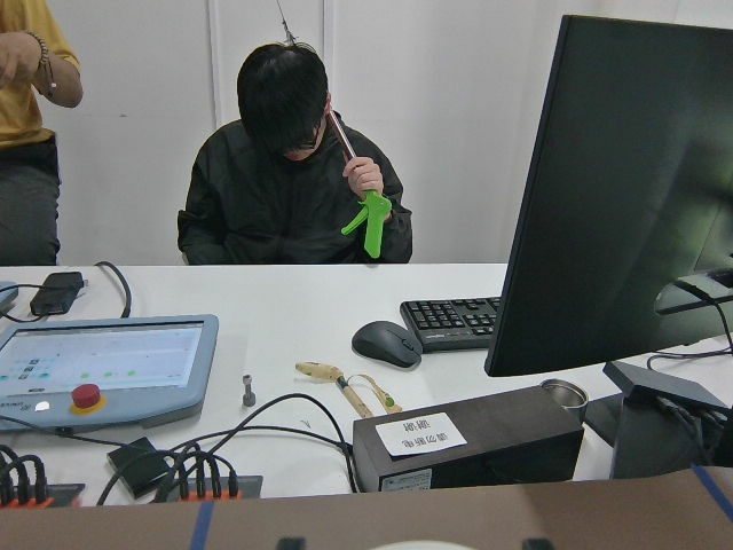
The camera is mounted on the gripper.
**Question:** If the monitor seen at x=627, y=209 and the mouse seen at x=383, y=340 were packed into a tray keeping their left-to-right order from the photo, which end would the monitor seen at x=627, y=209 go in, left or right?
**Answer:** right

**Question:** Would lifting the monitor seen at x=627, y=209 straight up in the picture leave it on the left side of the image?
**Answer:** no

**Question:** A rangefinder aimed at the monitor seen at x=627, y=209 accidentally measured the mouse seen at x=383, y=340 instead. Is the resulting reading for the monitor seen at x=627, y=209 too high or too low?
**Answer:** too high

